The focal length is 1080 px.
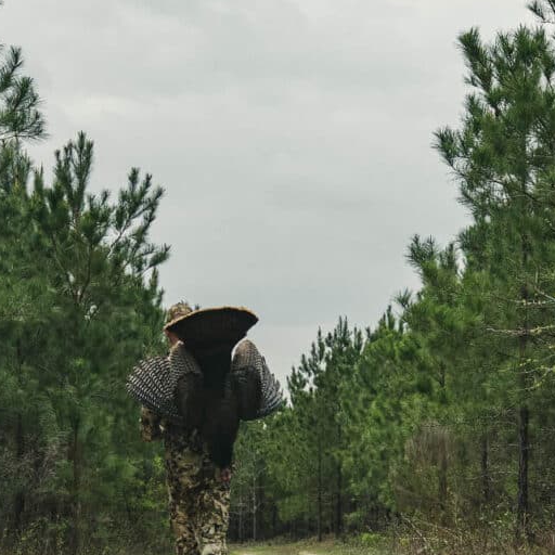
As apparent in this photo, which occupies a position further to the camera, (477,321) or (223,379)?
(477,321)

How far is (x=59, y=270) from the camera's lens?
17.9 meters

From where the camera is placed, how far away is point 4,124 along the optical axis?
13.4 m

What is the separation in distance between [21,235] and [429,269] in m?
7.45

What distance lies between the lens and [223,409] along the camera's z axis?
8.25 metres

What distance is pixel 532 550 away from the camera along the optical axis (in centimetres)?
1402

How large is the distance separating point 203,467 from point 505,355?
8334 millimetres

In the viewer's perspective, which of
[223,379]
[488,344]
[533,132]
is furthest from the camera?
[488,344]

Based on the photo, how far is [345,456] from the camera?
3802cm

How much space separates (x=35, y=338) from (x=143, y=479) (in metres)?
11.2

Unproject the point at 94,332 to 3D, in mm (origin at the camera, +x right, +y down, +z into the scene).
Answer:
(-2992, 896, 17598)

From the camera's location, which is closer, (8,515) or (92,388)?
(92,388)

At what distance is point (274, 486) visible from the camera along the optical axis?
6417 centimetres

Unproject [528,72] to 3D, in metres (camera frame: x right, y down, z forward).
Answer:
(3.24, -2.65, 13.90)

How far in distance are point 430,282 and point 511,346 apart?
3.09m

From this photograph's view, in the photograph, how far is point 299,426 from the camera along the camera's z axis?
170ft

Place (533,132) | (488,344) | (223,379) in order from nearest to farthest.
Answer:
(223,379)
(533,132)
(488,344)

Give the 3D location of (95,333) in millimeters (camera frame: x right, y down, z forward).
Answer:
(-2977, 915, 17614)

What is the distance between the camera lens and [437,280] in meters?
18.4

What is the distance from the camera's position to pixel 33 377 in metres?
17.6

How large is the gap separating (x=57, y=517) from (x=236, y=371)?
50.1 feet

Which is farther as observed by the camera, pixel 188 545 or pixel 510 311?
pixel 510 311

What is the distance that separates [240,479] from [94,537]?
36508 mm
